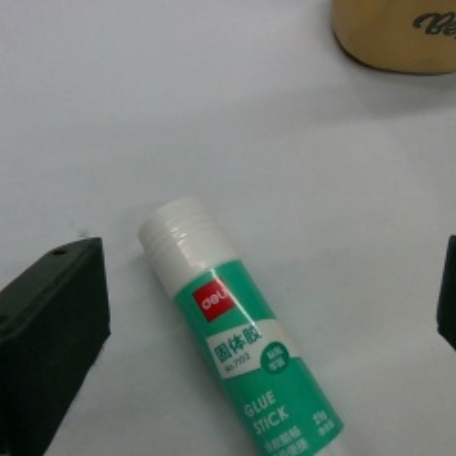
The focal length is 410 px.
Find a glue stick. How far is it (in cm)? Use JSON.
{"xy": [287, 415], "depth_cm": 10.9}
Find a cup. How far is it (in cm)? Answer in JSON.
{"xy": [420, 37], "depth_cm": 18.2}
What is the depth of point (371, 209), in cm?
17.0
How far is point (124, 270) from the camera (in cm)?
14.5
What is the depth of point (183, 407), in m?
0.129
